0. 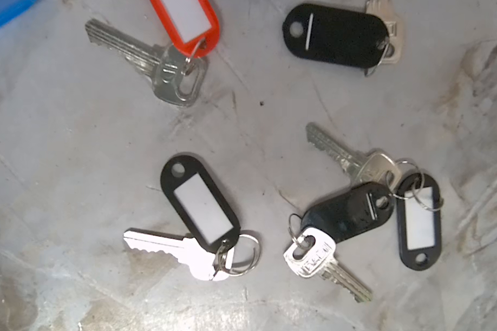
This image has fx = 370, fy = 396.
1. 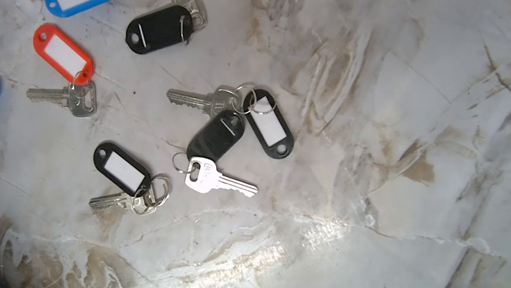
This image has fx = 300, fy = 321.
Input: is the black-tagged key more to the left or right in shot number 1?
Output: Left
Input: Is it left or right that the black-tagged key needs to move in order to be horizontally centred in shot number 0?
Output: Left
